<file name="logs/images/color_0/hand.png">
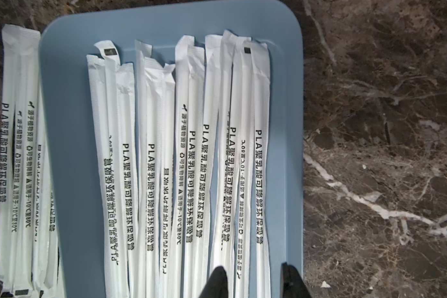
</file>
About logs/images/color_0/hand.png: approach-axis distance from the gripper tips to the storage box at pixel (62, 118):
9 cm.
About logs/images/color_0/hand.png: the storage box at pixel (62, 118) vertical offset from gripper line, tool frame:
Up 3 cm.
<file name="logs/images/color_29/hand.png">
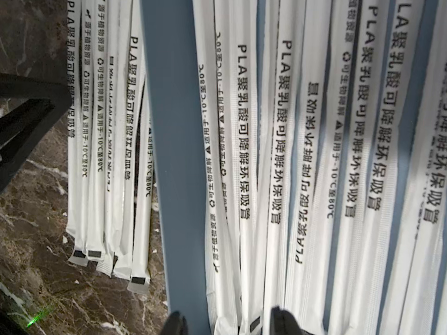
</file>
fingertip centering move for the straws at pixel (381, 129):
Right 7 cm; up 3 cm.
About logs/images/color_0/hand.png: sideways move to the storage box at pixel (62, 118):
Left 14 cm.
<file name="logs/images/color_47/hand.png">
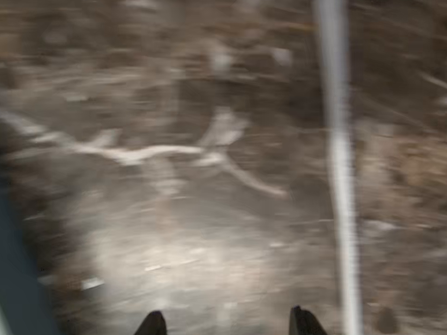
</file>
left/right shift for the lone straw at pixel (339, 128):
Right 6 cm.
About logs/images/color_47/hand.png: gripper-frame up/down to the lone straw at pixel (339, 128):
Up 2 cm.
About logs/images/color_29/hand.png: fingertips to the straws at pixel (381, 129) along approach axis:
7 cm.
